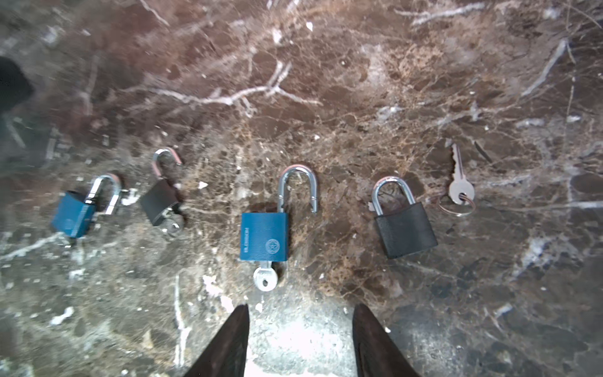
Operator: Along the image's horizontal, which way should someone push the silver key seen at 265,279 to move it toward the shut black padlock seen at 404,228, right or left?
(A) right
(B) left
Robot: A
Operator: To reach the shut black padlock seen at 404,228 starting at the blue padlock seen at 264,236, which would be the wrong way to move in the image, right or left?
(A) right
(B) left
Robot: B
